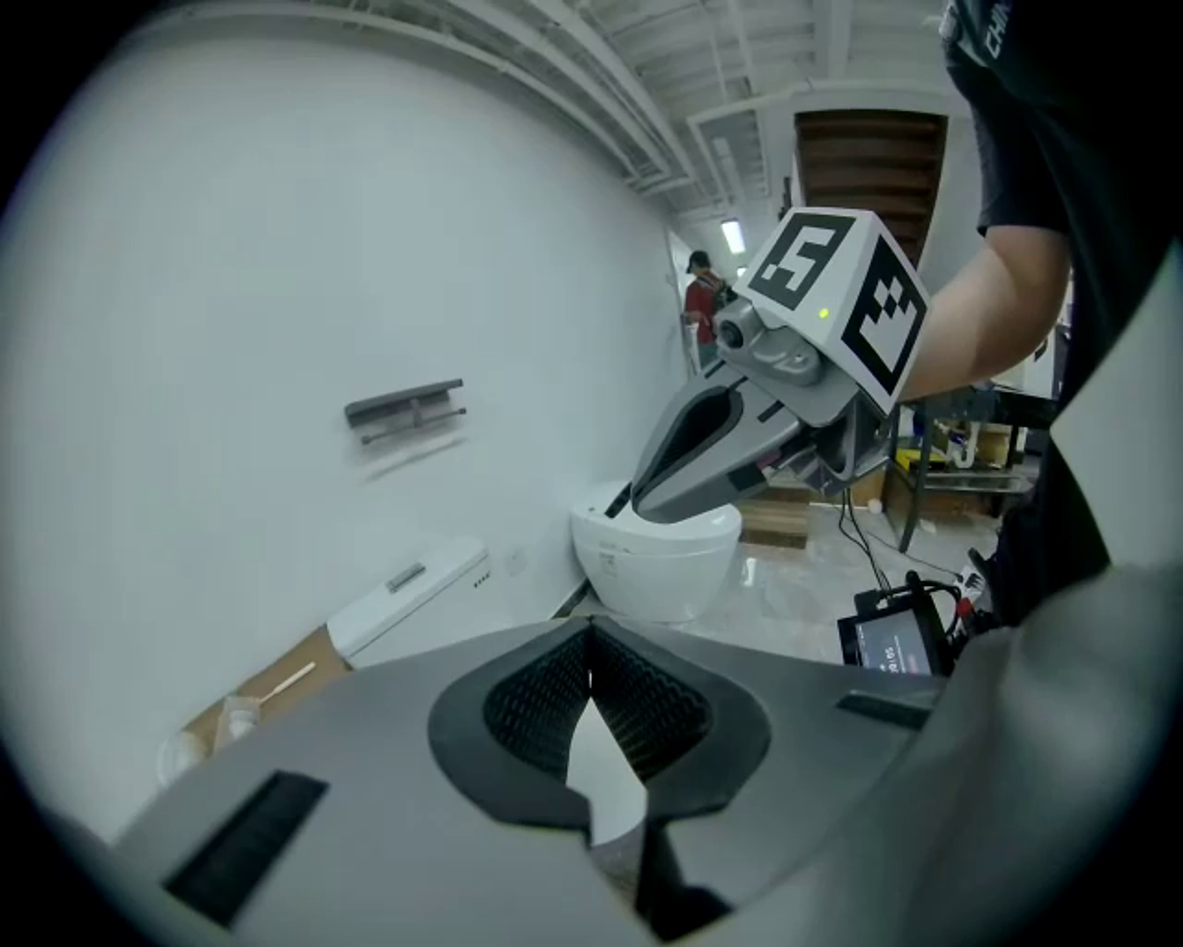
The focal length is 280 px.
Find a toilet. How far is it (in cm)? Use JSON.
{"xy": [647, 570], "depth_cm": 99.5}
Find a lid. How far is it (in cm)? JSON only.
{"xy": [413, 587], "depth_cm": 47.7}
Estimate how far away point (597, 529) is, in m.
1.05
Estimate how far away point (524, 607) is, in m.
1.02
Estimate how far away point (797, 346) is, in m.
0.11
